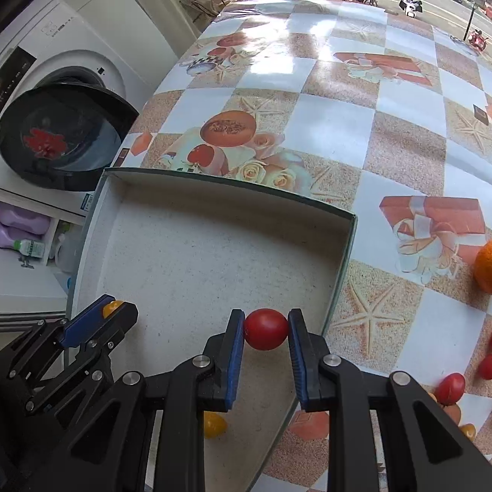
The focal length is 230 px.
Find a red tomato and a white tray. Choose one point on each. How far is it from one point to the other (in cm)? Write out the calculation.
Red tomato: pixel (266, 328), depth ≈ 10.7 cm
White tray: pixel (179, 242), depth ≈ 17.2 cm
Difference in the image plane ≈ 8.1 cm
Depth difference = 17.2 − 10.7 = 6.5 cm
Straight-line distance = √(difference in the image plane² + depth difference²) = √(8.1² + 6.5²) = 10.4 cm
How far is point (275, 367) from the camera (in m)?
0.14
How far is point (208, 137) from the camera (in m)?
0.18
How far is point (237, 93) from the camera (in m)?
0.18
